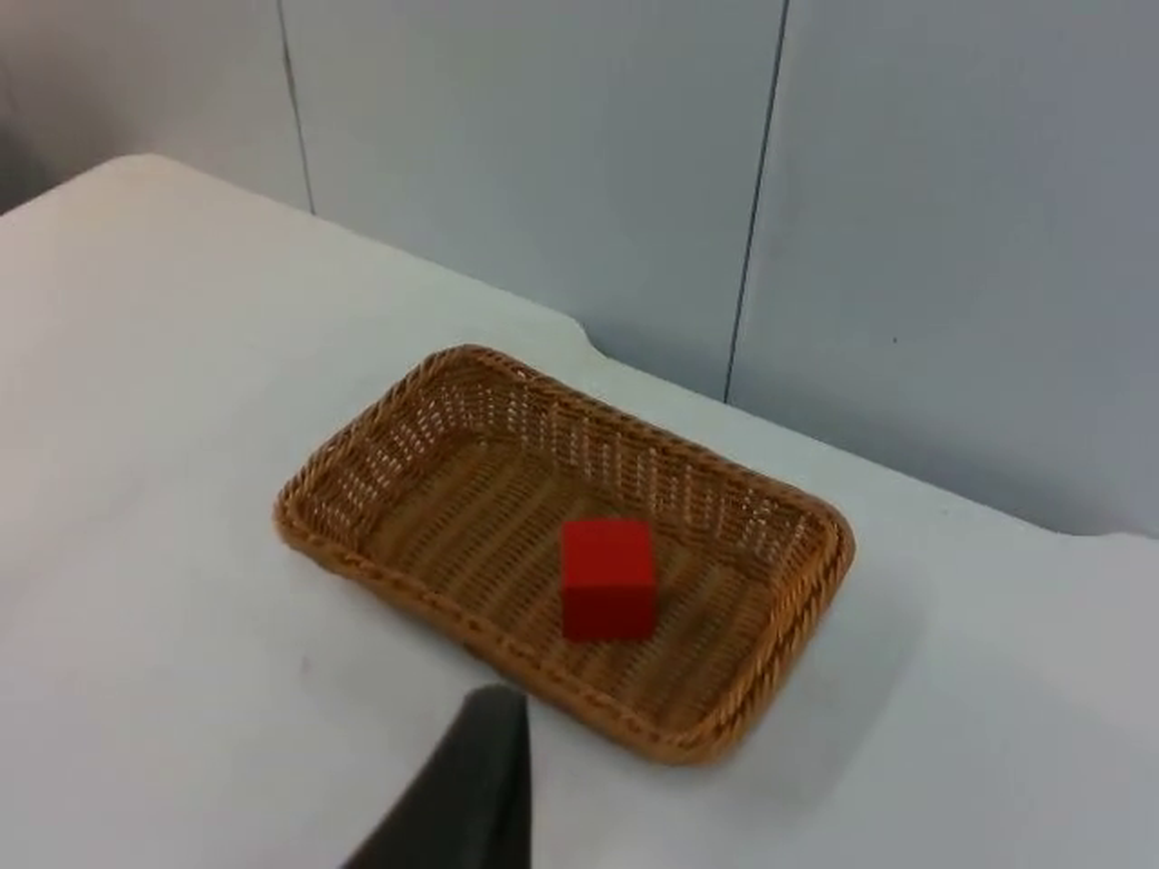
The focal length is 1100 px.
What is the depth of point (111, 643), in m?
0.620
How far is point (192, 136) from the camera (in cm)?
98.7
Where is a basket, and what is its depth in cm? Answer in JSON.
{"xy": [437, 502], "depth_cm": 69.1}
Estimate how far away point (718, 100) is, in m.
0.687
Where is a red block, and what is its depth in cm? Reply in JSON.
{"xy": [609, 578], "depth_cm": 57.6}
